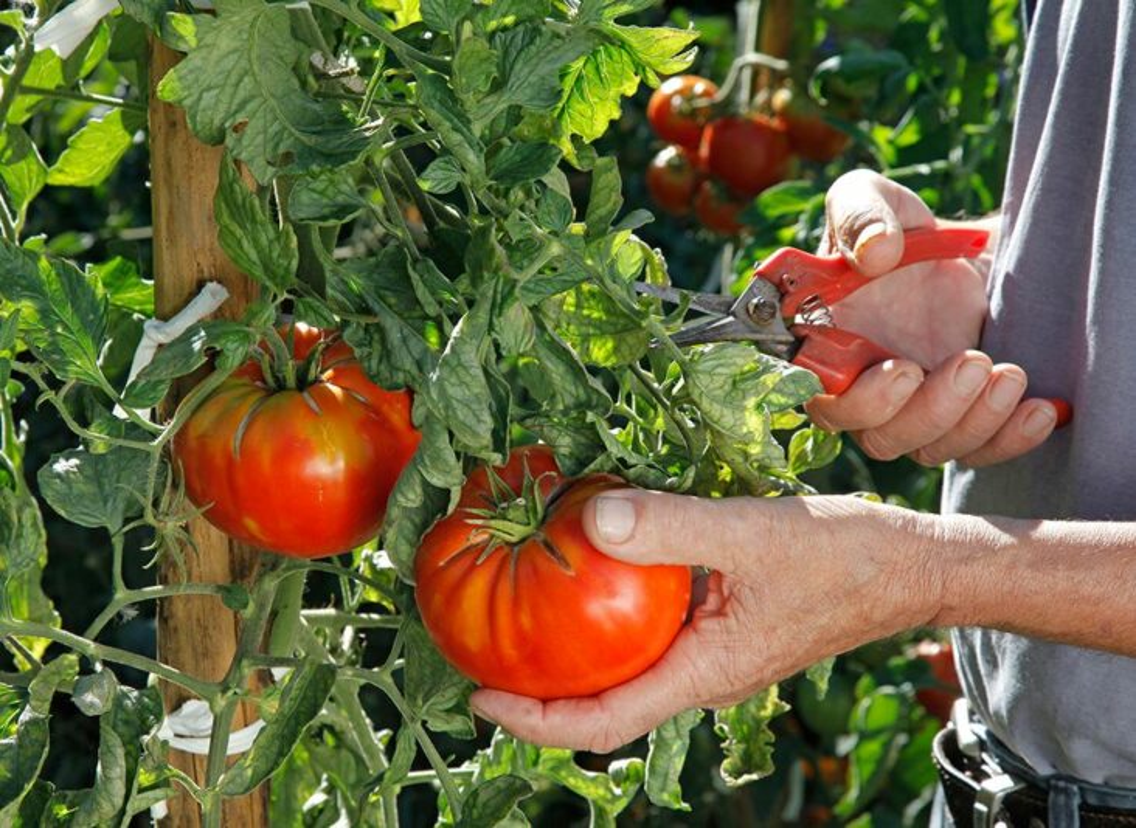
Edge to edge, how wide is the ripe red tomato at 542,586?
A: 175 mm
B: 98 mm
B: 98 mm
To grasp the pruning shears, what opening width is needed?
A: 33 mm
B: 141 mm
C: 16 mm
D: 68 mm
D: 68 mm
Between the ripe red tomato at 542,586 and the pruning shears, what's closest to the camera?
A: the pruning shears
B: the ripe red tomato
B: the ripe red tomato
